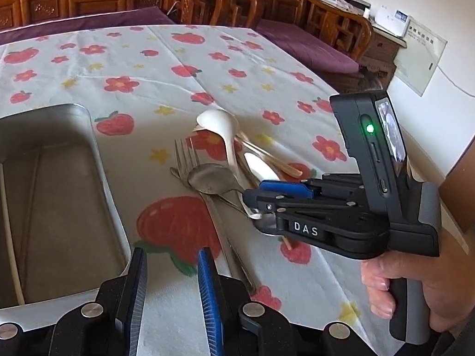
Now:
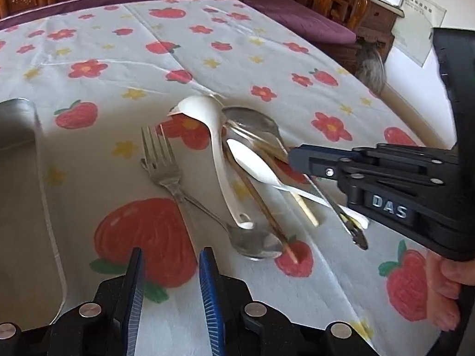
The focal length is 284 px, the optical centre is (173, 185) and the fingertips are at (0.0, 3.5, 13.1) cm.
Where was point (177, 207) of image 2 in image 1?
[205, 205]
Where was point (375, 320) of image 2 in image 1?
[362, 304]
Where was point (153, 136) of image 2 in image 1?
[184, 147]
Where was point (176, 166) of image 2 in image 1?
[203, 171]
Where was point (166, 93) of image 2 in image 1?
[191, 112]
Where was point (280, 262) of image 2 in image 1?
[285, 251]
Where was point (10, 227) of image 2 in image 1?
[62, 212]
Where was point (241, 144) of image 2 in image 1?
[255, 157]
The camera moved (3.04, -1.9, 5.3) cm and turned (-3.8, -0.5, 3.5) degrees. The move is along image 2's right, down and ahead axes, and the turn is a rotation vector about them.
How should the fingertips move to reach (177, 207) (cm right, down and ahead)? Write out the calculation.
Match in image 1: (205, 205)
Lens distortion: small
Corrected for the turn = (205, 205) rotated by (3.8, 0.5, -3.5) degrees = (208, 184)
Disparity in x = 208 - 177 = 31 px
Pixels from centre = 208 - 173 = 35 px
Depth = (focal length × move right - pixels from centre × move ahead) / disparity = (284 × 3.04 - 35 × 5.3) / 31 = (863.36 - 185.5) / 31 = 677.86 / 31 = 21.9 cm
Right of the camera = (x - centre x) × depth / focal length = (177 - 173) × 21.9 / 284 = 0.3 cm
Down from the camera = (y - centre y) × depth / focal length = (207 - 185) × 21.9 / 284 = 1.7 cm
From the fingertips = (right, down, depth) - fingertips = (0.3, 1.7, 21.9) - (0.0, 3.5, 13.1) = (0.3, -1.8, 8.8) cm
Would the fingertips close on that exact spot? no
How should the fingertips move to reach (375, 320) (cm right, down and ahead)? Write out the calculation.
Match in image 1: (362, 304)
Lens distortion: too large to triangulate
Depth ≈ 16.6 cm
Right of the camera ≈ 16.3 cm
Down from the camera ≈ 10.9 cm
From the fingertips = (right, down, depth) - fingertips = (16.3, 10.9, 16.6) - (0.0, 3.5, 13.1) = (16.3, 7.4, 3.5) cm
Would the fingertips close on that exact spot? no
